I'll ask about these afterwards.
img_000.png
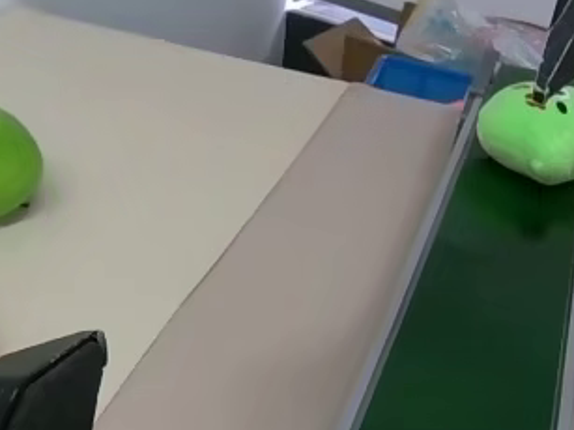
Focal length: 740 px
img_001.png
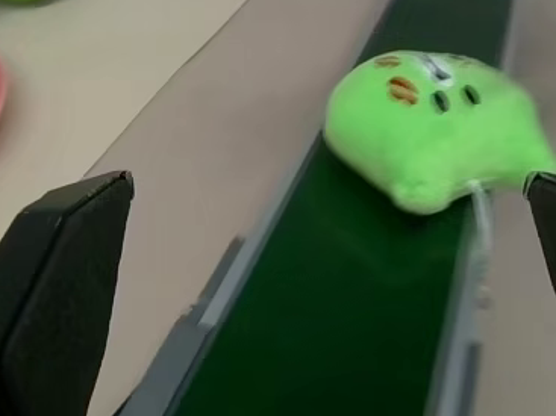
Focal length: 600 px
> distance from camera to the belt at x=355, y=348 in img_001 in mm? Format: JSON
{"result_mm": 227}
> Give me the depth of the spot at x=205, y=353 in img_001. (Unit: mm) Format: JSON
{"result_mm": 219}
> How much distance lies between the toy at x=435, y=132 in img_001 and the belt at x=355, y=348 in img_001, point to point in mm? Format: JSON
{"result_mm": 95}
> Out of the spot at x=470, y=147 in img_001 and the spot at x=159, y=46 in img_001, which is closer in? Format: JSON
{"result": "spot at x=470, y=147 in img_001"}
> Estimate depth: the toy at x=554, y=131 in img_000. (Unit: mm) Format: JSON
{"result_mm": 458}
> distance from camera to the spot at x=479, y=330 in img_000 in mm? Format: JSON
{"result_mm": 357}
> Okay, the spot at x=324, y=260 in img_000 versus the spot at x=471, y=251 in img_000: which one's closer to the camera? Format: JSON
{"result": "spot at x=471, y=251 in img_000"}
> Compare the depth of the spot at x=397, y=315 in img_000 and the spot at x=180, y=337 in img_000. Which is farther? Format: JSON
{"result": "spot at x=180, y=337 in img_000"}
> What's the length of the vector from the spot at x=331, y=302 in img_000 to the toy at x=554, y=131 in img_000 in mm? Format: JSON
{"result_mm": 171}
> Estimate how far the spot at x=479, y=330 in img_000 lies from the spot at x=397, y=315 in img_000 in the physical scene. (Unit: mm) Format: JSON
{"result_mm": 40}
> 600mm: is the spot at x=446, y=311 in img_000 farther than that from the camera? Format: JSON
{"result": false}
